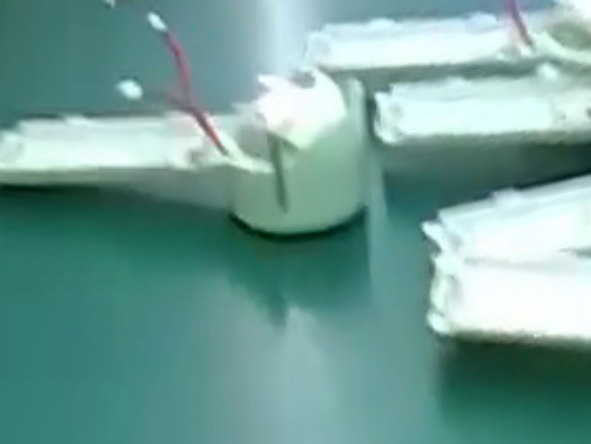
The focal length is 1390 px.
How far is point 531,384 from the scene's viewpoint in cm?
53.5

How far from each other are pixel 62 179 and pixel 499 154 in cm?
20.2

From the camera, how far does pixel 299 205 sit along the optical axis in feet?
2.006

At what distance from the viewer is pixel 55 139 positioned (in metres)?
0.648

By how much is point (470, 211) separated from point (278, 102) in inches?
3.86

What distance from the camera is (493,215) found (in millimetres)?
577

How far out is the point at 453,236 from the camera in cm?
55.4

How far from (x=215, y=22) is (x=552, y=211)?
0.334 meters

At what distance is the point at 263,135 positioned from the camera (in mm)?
594

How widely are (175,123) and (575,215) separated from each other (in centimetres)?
18.6

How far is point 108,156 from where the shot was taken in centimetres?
63.9

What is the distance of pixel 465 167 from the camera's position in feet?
1.953

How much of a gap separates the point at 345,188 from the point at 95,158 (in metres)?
0.119

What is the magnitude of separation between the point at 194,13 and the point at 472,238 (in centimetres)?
33.2

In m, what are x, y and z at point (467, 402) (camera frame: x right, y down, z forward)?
(0.068, 0.072, 0.551)

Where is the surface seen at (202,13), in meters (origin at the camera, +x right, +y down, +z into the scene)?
(-0.056, -0.126, 0.850)

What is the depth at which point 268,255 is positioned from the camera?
623 mm

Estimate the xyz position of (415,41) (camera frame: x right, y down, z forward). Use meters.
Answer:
(0.059, -0.089, 0.695)
